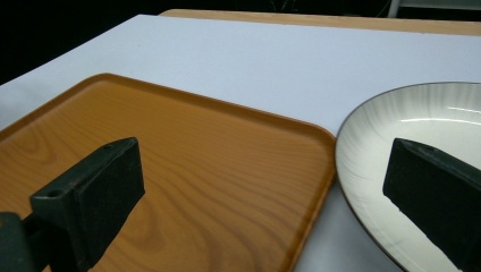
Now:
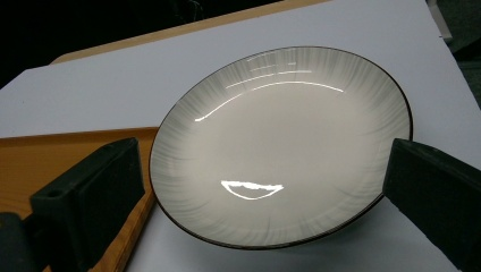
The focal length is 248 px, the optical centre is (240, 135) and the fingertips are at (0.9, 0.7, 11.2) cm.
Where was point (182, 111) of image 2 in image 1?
[358, 120]
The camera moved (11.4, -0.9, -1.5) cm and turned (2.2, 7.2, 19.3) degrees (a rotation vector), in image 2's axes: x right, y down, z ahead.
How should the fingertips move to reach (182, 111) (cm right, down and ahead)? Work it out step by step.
Same point in image 1: (358, 120)
Lens distortion: small
Without the rotation = (358, 120) rotated by (-2.2, -7.2, -19.3) degrees = (313, 99)
Disparity in x = 313 - 182 = 131 px
Pixels from centre = 313 - 240 = 73 px
Depth = (focal length * move right - pixels from centre * move ahead) / disparity = (248 * 11.4 - 73 * (-1.5)) / 131 = (2827.2 - (-109.5)) / 131 = 2936.7 / 131 = 22.4 cm
Right of the camera = (x - centre x) * depth / focal length = (182 - 240) * 22.4 / 248 = -5.2 cm
Down from the camera = (y - centre y) * depth / focal length = (111 - 135) * 22.4 / 248 = -2.2 cm
From the fingertips = (right, down, depth) - fingertips = (-5.2, -2.2, 22.4) - (0.9, 0.7, 11.2) = (-6.1, -2.9, 11.2) cm
Would closing now pinch that exact spot? no
